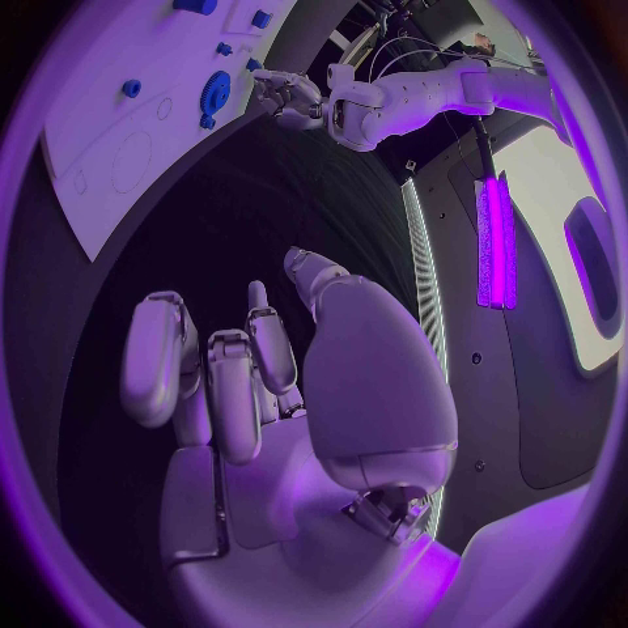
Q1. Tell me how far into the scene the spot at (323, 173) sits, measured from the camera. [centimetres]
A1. 110.8cm

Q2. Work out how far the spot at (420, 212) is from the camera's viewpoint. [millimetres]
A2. 2074mm

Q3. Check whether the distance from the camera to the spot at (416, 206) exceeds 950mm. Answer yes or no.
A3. yes

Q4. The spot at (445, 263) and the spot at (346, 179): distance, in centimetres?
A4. 125.2cm

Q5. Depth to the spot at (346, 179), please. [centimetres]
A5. 128.7cm

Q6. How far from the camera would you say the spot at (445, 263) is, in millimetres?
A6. 1523mm

